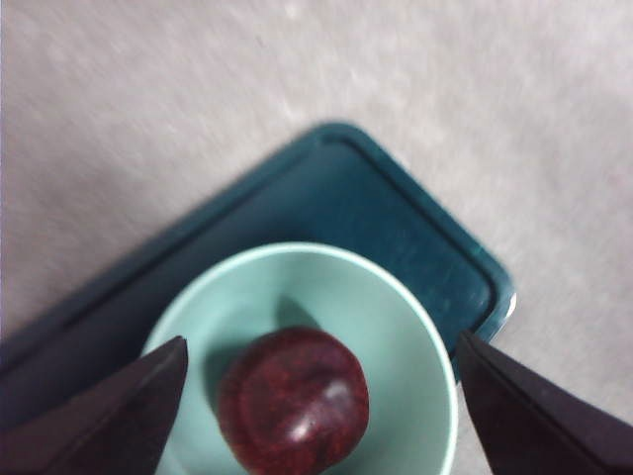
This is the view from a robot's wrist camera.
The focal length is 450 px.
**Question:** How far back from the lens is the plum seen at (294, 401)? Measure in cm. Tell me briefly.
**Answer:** Close to 16.8 centimetres.

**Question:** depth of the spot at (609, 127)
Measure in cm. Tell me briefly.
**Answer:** Depth: 35.1 centimetres.

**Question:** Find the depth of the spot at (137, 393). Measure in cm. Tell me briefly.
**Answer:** That's 9.5 centimetres.

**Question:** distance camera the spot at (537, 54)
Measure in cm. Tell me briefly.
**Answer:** It's 36.5 centimetres away.

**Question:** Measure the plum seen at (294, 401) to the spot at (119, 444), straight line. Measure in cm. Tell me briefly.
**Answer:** ~8.6 centimetres

